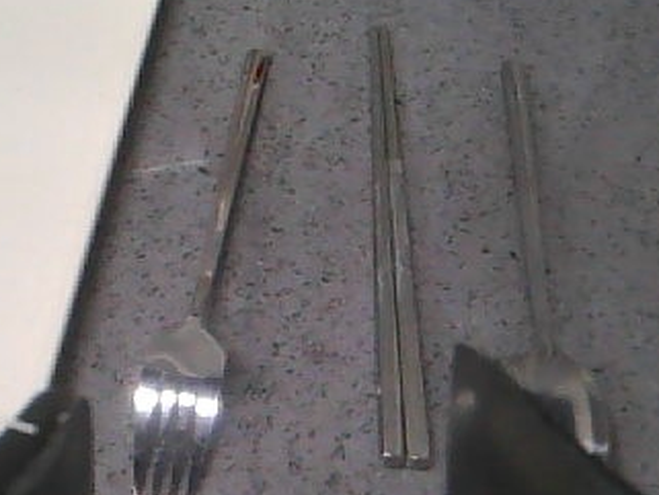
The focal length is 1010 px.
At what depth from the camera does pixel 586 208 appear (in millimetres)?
356

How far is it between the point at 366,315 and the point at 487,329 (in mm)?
38

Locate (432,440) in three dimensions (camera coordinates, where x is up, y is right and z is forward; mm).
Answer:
(-55, 29, 300)

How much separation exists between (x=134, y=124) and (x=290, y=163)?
60mm

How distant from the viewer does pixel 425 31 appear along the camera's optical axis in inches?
16.01

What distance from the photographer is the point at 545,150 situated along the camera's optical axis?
1.219ft

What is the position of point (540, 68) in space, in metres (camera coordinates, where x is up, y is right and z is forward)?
(0.070, 0.082, 0.398)

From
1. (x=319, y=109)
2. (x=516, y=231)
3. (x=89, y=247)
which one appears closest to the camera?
(x=89, y=247)

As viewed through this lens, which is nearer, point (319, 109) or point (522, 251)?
point (522, 251)

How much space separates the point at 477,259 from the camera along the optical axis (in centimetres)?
33.9

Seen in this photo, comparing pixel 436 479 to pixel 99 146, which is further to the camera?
pixel 99 146

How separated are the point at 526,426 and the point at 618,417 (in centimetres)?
21.9

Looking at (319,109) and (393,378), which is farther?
(319,109)

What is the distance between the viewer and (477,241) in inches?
13.55

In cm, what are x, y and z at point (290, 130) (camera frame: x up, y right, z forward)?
(4.3, -1.4, 37.0)

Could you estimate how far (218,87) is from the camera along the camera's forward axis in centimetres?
38.1

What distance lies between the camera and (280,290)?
327 mm

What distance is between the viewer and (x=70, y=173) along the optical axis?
1.142 ft

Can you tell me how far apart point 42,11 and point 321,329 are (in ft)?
0.60

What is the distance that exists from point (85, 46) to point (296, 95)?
0.283 ft

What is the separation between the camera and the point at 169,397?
29.5 cm

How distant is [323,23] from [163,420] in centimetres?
18.7

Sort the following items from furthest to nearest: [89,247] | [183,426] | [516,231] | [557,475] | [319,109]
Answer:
[319,109], [516,231], [89,247], [183,426], [557,475]
